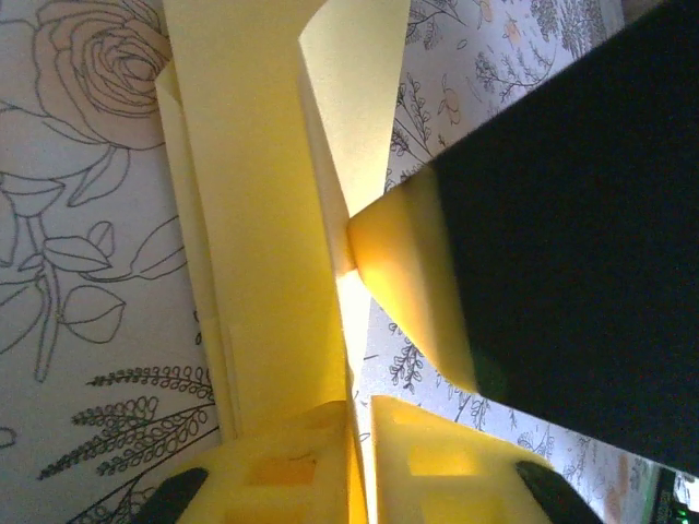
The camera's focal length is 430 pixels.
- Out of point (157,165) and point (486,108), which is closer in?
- point (157,165)
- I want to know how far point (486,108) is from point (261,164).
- about 0.127 m
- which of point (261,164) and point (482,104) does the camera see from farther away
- point (482,104)
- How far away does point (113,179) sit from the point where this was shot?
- about 0.072 m
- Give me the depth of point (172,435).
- about 0.076 m
